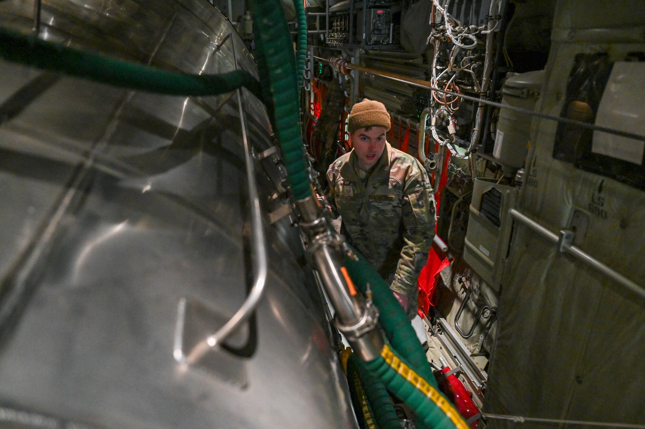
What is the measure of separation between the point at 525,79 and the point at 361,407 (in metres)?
1.68

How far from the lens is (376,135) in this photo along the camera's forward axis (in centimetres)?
197

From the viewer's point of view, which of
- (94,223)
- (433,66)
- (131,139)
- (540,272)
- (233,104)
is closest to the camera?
(94,223)

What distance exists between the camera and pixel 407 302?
206cm

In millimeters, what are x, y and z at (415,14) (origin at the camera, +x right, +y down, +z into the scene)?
(805, -1730, 3432)

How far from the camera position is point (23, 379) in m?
0.45

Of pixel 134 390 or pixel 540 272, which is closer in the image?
pixel 134 390

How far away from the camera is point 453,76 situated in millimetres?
2797

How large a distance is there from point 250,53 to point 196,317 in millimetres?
2441

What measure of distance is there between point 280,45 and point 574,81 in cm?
122

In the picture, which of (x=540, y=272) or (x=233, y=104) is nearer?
(x=233, y=104)

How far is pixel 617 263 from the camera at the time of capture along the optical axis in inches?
51.5

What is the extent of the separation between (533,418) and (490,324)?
1.28 metres

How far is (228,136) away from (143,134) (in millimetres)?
233

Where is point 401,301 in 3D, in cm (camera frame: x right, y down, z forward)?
(40, 44, 201)

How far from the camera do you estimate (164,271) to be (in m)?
0.63

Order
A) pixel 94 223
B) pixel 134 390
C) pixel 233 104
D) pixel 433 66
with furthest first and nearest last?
pixel 433 66
pixel 233 104
pixel 94 223
pixel 134 390

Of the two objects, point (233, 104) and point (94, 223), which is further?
point (233, 104)

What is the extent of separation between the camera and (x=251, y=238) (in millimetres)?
803

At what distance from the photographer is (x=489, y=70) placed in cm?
250

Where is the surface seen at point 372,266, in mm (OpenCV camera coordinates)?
(308, 315, 2422)

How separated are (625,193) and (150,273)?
1.40 meters

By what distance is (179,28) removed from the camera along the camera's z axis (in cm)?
143
